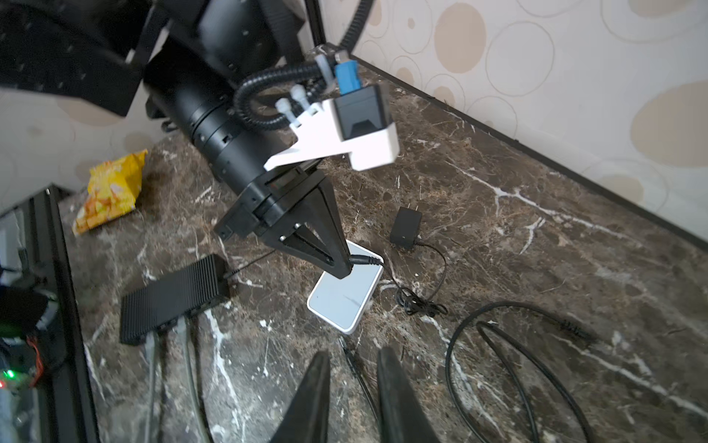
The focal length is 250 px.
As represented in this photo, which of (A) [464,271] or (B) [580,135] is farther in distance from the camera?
(B) [580,135]

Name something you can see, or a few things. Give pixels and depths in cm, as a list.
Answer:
- thin black lead (359, 380): 28.8 cm

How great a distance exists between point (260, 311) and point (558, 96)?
54.4 centimetres

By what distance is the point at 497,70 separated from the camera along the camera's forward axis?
0.431 m

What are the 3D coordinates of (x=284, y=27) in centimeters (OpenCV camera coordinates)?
(-4.2, -11.0, 15.0)

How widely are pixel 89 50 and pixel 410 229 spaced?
0.347m

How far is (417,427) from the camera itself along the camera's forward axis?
0.197 ft

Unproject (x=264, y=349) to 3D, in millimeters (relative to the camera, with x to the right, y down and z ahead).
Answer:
(-117, 157, 328)

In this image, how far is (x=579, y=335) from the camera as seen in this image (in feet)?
0.947

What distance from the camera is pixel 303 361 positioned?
12.42 inches

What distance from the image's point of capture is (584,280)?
322 millimetres

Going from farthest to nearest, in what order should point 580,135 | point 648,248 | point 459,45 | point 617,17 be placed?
point 459,45 → point 580,135 → point 648,248 → point 617,17

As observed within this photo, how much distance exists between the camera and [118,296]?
39.2 cm

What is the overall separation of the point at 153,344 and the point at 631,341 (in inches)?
23.17

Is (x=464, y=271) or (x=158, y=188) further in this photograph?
(x=158, y=188)

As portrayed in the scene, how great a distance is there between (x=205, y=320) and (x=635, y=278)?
0.574 metres

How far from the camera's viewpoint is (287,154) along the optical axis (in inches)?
6.77

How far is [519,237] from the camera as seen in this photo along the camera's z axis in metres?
0.360
